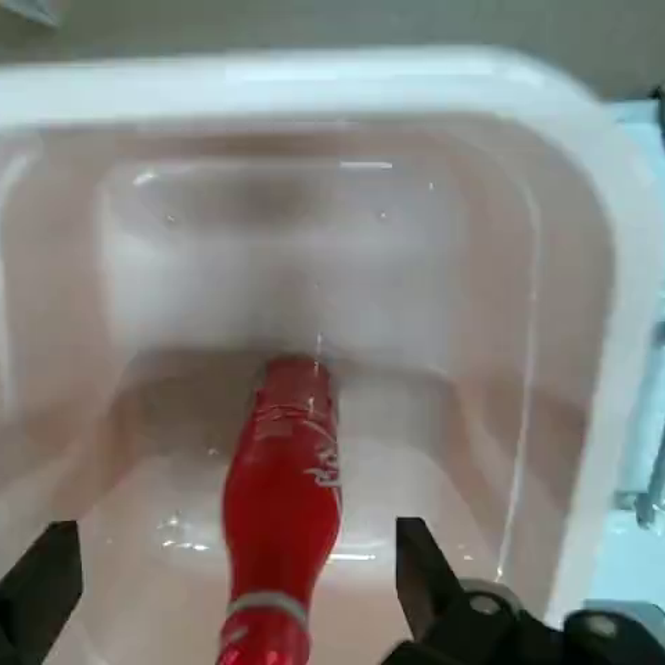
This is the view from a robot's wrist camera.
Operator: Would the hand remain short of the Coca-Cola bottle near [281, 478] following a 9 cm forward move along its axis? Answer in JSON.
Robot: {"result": false}
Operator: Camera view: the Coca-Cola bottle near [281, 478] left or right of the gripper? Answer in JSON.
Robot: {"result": "right"}
